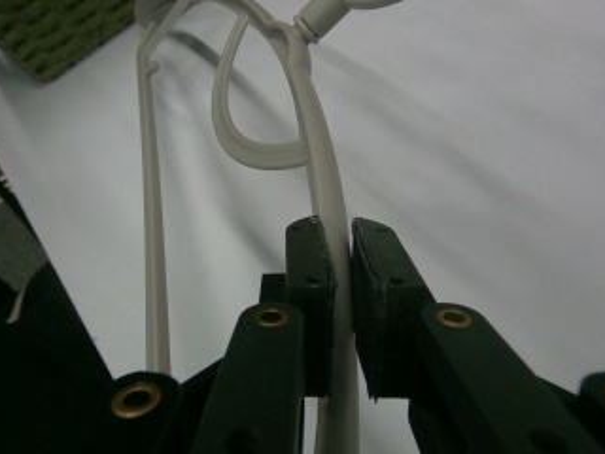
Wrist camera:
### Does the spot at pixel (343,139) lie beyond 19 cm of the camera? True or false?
True.

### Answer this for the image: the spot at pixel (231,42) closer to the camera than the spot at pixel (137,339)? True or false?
False.

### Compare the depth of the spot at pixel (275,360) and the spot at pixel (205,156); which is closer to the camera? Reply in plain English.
Looks like the spot at pixel (275,360).

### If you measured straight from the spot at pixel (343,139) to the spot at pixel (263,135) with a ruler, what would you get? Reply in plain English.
That's roughly 5.2 cm.

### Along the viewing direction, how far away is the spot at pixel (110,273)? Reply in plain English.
It's roughly 24.3 cm from the lens.

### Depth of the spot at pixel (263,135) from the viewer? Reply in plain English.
The spot at pixel (263,135) sits about 26.4 cm away.

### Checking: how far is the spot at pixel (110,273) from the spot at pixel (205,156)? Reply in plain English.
Estimated: 9.2 cm.

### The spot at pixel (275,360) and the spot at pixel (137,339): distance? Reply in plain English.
18.5 cm

